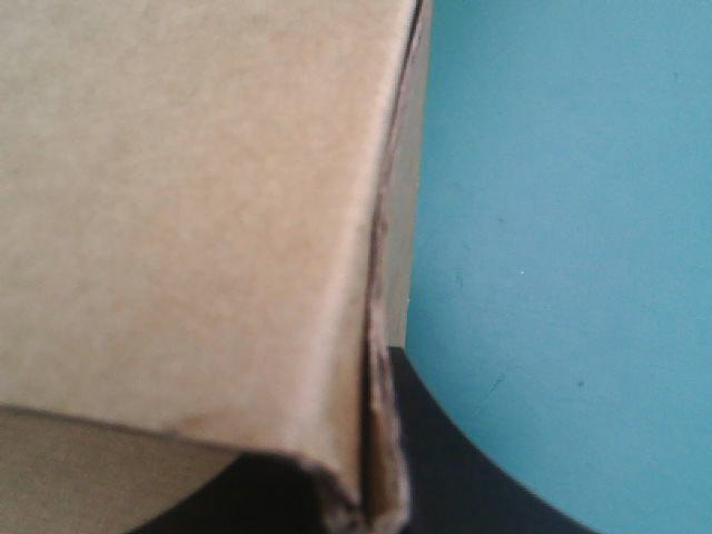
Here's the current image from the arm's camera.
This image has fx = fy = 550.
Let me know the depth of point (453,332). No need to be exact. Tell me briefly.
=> Point (453,332) sits 277 millimetres from the camera.
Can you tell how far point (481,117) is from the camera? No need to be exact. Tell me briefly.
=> The camera is separated from point (481,117) by 304 millimetres.
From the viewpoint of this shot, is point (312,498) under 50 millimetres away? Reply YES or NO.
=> NO
